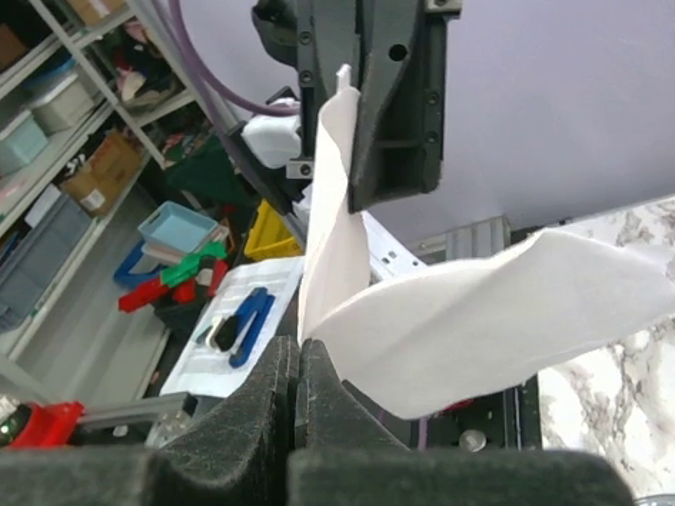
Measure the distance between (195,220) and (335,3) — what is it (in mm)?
2399

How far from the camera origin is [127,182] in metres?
2.524

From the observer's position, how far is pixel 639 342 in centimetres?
61.7

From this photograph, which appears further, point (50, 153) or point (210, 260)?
point (50, 153)

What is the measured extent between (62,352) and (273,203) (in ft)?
6.762

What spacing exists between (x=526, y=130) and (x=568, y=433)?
1.308ft

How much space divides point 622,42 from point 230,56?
1.585 ft

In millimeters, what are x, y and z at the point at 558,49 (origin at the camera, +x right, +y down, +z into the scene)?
(265, -244, 687)

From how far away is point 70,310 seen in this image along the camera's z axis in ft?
8.071

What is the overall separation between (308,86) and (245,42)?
508mm

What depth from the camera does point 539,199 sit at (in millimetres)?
836

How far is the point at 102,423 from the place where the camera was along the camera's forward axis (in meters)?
0.970

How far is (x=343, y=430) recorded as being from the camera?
0.081m

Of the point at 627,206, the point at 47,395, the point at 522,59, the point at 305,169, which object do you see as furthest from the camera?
the point at 47,395

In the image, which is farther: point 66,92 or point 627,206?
point 66,92

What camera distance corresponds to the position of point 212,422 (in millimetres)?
86

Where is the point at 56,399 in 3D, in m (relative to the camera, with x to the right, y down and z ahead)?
(-1.131, 0.590, 2.191)

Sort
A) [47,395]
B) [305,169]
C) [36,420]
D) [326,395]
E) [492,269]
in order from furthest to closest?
[47,395]
[36,420]
[305,169]
[492,269]
[326,395]

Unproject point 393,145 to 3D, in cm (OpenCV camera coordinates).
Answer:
(2.6, -4.9, 25.8)

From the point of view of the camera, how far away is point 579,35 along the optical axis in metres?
0.671

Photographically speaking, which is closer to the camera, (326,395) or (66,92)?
(326,395)

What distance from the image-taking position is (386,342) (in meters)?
0.178

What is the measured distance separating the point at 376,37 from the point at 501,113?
555 mm
